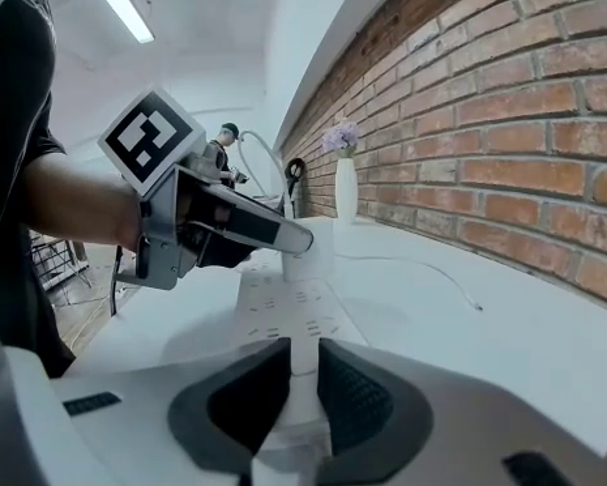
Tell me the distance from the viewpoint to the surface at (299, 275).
7.8 in
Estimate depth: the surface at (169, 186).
4.7 in
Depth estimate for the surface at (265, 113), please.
102.2 in
